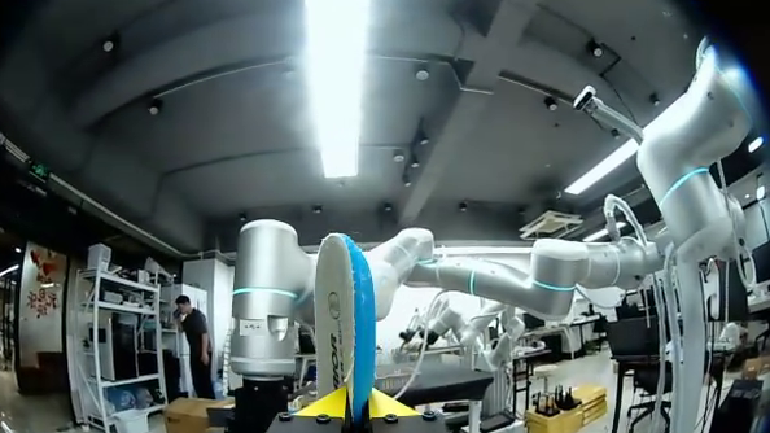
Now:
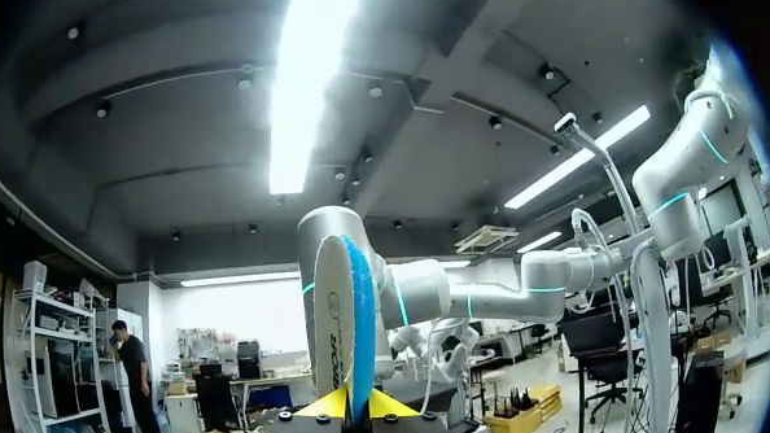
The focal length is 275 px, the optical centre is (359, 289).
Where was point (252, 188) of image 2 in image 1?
[309, 172]
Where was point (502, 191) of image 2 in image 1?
[564, 175]
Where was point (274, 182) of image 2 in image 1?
[327, 166]
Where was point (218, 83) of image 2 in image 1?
[259, 76]
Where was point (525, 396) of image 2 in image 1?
[568, 395]
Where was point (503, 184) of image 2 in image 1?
[565, 168]
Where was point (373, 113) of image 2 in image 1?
[423, 95]
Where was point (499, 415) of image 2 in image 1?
[540, 412]
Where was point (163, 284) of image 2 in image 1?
[230, 261]
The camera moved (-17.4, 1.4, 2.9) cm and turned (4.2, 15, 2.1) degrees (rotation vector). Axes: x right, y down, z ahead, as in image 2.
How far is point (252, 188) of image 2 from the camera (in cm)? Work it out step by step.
Match in image 1: (309, 172)
Lens distortion: too large to triangulate
Estimated depth ~ 337.0 cm
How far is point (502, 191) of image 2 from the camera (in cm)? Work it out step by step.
Match in image 1: (564, 175)
Lens distortion: too large to triangulate
Estimated depth ~ 437.7 cm
